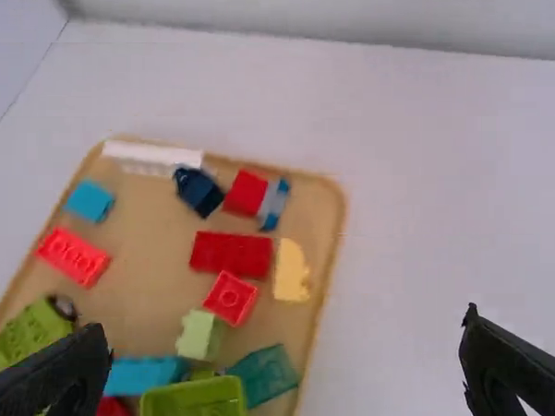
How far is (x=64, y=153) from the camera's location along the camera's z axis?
390mm

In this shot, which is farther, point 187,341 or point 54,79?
point 54,79

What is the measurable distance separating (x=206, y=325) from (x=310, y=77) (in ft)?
0.91

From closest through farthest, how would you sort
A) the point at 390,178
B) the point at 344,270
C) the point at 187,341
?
the point at 187,341
the point at 344,270
the point at 390,178

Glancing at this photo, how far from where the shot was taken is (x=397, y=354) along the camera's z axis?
10.38 inches

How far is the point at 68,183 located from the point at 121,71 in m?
0.16

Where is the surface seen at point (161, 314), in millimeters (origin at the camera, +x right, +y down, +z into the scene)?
(-96, 88, 297)

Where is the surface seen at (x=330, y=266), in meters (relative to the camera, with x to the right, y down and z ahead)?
(0.043, 0.048, 0.295)

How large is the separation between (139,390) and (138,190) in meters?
0.18

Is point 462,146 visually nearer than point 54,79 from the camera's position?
Yes

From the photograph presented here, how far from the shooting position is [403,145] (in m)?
0.34

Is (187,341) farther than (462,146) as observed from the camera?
No

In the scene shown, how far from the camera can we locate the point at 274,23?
43.9 cm

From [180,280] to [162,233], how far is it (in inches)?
1.95

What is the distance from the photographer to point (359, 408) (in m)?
0.25

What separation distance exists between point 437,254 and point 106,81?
16.07 inches

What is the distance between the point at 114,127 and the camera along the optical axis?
1.302 ft

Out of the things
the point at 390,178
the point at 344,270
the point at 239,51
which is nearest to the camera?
the point at 344,270

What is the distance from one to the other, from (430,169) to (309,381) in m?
0.21

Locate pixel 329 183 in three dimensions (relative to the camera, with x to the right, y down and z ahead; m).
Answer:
(0.046, -0.022, 0.322)

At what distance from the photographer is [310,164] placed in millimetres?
343

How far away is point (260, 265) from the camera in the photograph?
28.2cm

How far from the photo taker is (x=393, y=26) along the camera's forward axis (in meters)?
0.40
